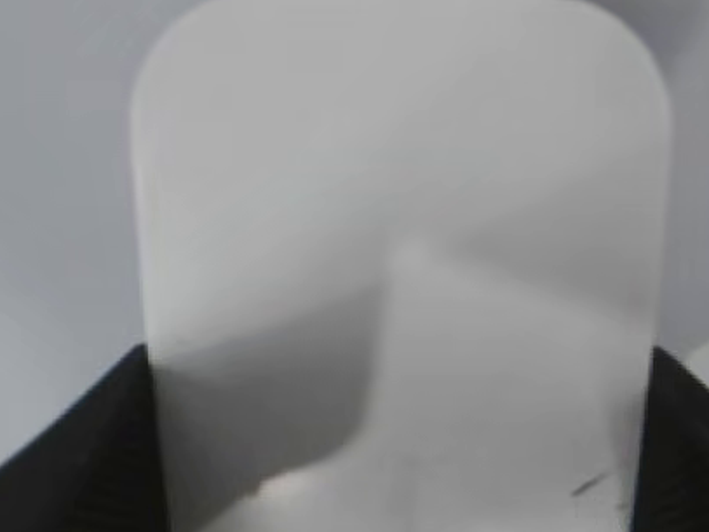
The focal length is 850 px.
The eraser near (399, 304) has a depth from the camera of 10.2 cm.
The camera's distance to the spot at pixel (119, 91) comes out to 13.7 cm.
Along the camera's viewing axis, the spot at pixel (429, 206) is 9.8 cm out.
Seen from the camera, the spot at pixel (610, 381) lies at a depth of 10.3 cm.
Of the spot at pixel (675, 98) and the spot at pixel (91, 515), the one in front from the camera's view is the spot at pixel (91, 515).
